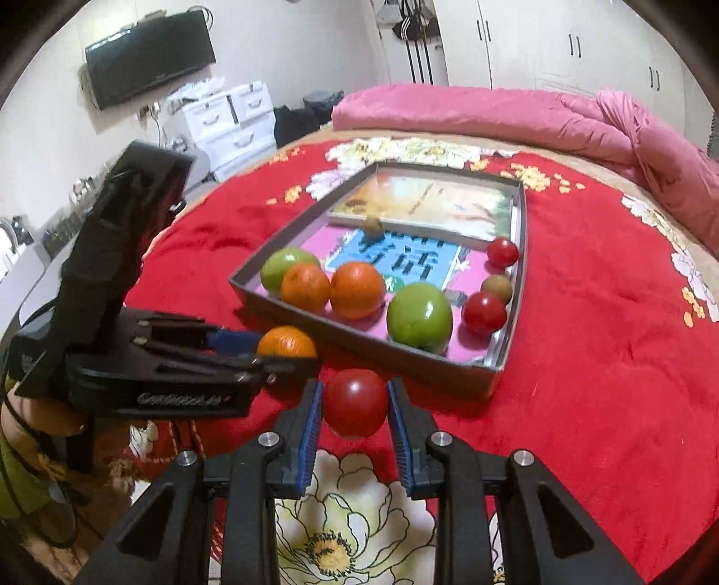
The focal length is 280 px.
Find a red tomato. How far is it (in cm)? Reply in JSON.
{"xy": [354, 401], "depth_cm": 10.6}
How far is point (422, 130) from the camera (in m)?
0.610
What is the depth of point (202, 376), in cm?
9.2
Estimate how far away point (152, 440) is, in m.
0.182
